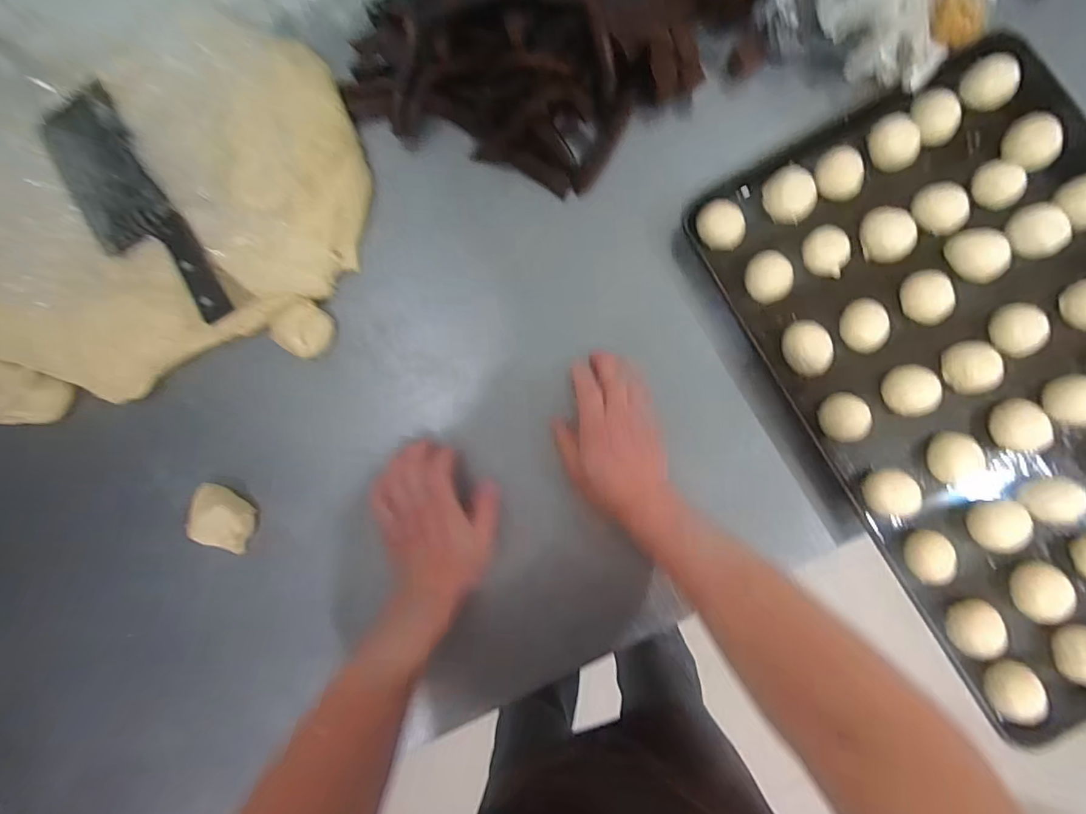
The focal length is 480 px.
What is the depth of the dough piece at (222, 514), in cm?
48.5
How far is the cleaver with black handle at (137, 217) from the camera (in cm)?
46.7
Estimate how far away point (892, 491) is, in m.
0.454
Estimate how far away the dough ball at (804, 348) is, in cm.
47.9
